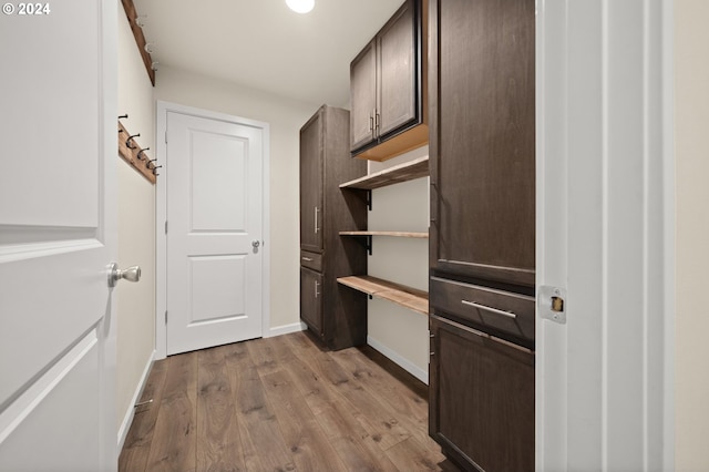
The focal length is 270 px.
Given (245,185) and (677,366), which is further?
(245,185)

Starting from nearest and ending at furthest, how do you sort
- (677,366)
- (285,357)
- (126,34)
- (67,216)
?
(677,366)
(67,216)
(126,34)
(285,357)

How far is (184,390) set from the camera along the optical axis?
184 cm

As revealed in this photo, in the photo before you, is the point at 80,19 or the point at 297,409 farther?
the point at 297,409

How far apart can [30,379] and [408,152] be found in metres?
2.06

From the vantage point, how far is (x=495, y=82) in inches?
36.6

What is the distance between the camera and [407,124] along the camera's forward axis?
1537 mm

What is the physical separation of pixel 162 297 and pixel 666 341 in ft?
9.30

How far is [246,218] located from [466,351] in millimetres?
2256

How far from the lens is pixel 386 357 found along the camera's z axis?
7.62 feet

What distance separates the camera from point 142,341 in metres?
1.89

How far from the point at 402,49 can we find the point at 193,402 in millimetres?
2477

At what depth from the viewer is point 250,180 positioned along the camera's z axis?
104 inches

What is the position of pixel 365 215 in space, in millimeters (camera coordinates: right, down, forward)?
(100, -194, 2580)

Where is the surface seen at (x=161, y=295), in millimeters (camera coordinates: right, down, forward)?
(-1629, 499, 2295)

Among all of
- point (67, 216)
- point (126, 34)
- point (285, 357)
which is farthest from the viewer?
point (285, 357)

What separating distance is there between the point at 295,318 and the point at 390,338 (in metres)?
1.12

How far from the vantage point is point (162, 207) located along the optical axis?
7.52 ft

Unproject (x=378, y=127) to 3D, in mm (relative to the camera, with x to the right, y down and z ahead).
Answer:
(153, -694, 1751)

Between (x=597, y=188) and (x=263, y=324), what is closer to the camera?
(x=597, y=188)

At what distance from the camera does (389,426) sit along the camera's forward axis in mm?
1510

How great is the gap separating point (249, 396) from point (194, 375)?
0.58 metres

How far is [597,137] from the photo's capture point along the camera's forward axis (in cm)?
41
